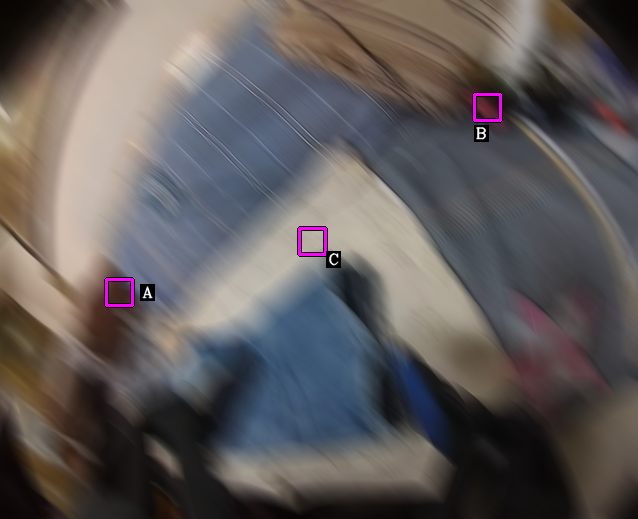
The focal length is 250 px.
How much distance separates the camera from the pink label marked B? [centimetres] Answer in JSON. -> {"value_cm": 18.0}
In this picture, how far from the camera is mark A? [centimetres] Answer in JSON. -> {"value_cm": 99.8}
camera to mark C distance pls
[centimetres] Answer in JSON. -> {"value_cm": 32.7}
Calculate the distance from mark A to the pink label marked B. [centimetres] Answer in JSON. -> {"value_cm": 156.8}
